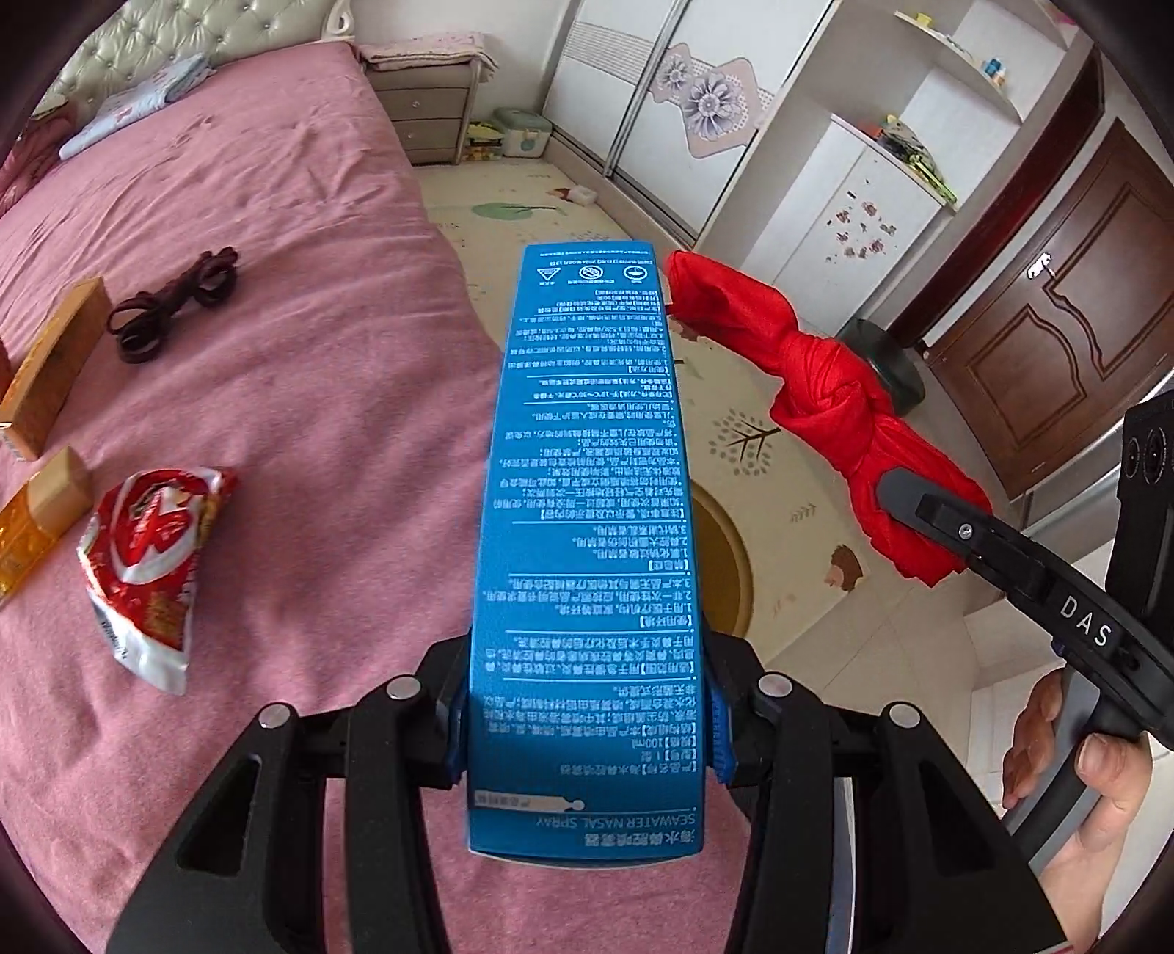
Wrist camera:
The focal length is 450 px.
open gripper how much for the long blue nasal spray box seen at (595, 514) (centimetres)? Best guess: 4.4 centimetres.
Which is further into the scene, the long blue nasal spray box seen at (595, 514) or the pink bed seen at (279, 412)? I'd go with the pink bed.
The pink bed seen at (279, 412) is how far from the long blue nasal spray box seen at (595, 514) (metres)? Around 0.174 metres, point to point.
